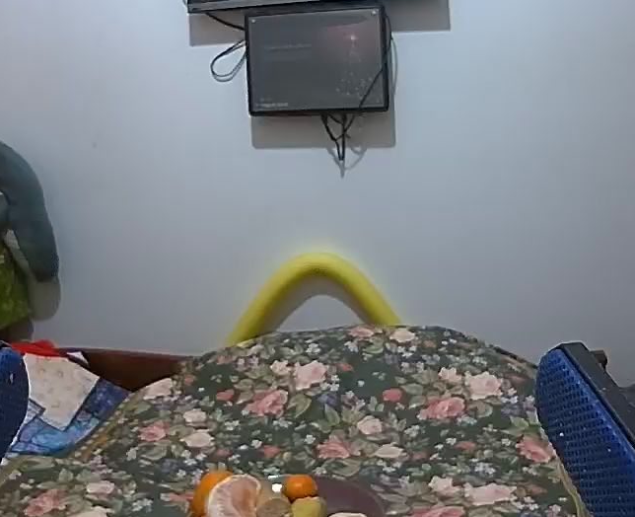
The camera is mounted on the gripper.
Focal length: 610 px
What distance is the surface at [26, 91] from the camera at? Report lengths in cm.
182.1 cm
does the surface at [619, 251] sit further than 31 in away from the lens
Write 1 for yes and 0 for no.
1
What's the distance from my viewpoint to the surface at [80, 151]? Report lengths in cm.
184.0 cm
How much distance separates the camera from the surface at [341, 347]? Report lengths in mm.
965 mm
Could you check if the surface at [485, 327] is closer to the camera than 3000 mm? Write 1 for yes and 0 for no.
1
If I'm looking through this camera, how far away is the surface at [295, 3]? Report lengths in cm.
158.2 cm
